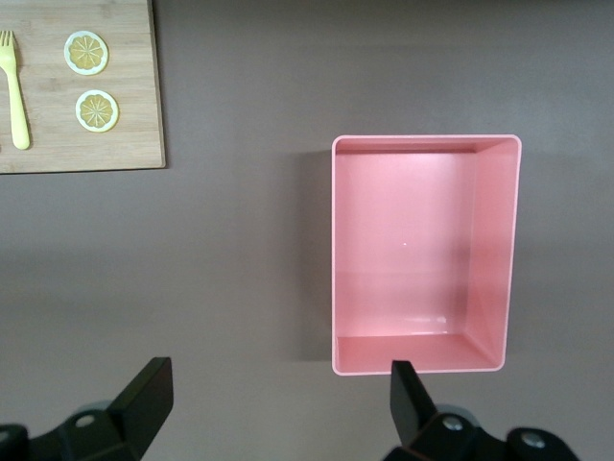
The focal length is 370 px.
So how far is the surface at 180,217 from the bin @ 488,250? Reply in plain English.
The distance of the surface at 180,217 from the bin @ 488,250 is about 467 mm.
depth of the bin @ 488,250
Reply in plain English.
Measured from the camera, the bin @ 488,250 is 546 mm away.
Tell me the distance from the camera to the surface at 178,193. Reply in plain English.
From the viewpoint of this photo, the surface at 178,193 is 567 mm away.
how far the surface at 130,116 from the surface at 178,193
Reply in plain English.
The segment joining the surface at 130,116 and the surface at 178,193 has a length of 128 mm.
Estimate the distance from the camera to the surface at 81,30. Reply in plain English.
From where the picture was taken, the surface at 81,30 is about 519 mm away.
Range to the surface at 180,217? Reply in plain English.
The estimated depth of the surface at 180,217 from the camera is 572 mm.
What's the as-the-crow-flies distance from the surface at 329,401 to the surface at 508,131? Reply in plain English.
The estimated distance from the surface at 508,131 to the surface at 329,401 is 522 mm.
